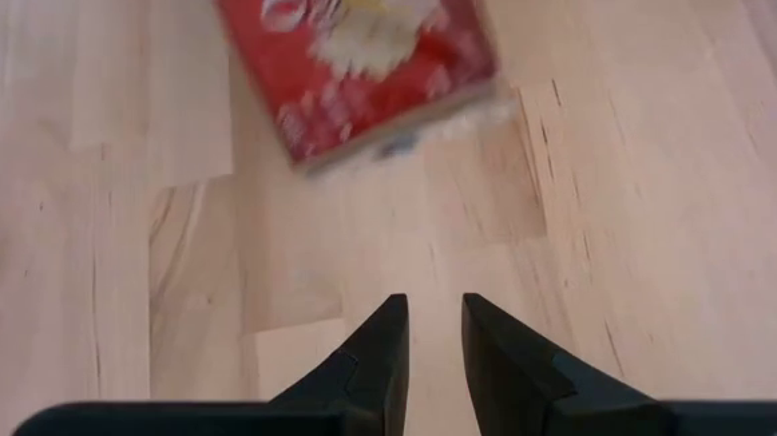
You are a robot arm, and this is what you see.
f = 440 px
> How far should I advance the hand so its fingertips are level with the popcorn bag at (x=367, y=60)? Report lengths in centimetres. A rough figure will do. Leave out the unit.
13
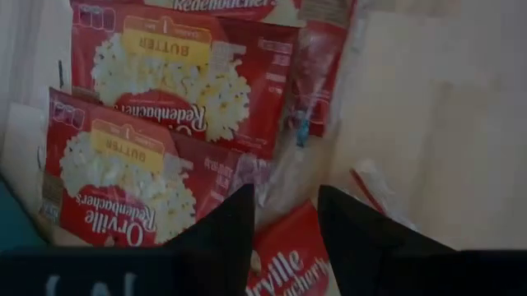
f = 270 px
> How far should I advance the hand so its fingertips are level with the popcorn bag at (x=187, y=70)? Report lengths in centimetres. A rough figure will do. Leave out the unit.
7
